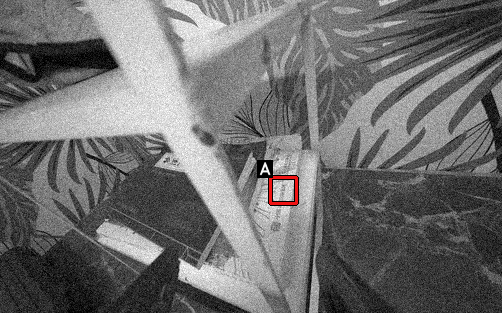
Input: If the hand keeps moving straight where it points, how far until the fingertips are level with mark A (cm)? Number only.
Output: 10.6
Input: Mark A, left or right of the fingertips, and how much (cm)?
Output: right 4.1
